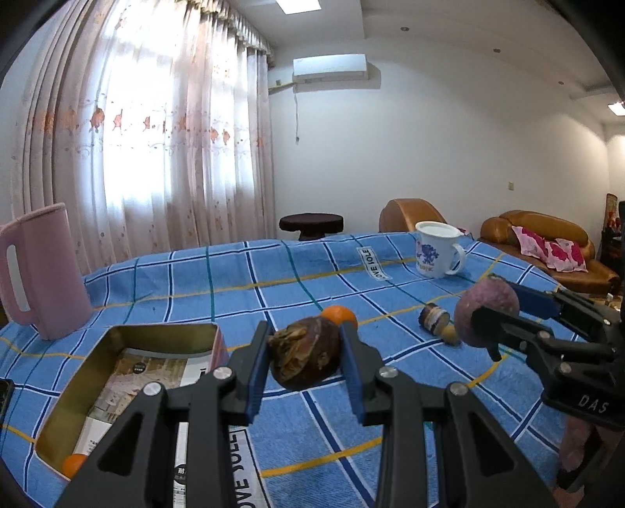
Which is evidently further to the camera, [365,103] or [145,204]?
[365,103]

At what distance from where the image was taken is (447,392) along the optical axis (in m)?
0.06

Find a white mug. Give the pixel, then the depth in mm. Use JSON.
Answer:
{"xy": [436, 254], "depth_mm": 414}

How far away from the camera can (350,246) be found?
48.2 centimetres

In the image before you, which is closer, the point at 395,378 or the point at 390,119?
the point at 395,378

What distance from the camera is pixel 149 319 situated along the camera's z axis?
1.015ft

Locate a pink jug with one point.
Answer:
(35, 274)

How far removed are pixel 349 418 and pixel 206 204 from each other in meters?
1.63

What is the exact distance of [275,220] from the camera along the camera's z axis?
2.60 m

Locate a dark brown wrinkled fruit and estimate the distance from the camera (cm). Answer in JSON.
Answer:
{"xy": [303, 358], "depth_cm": 9.7}

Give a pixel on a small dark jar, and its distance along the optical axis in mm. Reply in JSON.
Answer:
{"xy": [432, 319], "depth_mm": 265}

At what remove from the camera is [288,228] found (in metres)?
2.12

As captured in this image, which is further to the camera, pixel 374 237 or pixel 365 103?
pixel 365 103

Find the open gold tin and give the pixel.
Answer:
(78, 391)

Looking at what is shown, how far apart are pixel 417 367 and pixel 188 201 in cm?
143.4

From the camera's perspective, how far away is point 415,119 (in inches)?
78.80

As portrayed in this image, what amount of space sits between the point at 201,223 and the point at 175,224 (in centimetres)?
22.9

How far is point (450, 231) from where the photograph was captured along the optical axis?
1.368 feet

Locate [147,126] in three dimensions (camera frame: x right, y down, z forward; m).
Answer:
(-0.849, -0.757, 0.901)

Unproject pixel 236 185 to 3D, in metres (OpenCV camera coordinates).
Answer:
(-0.608, -0.728, 1.966)

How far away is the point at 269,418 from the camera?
172 millimetres

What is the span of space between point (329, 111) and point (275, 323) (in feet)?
8.48
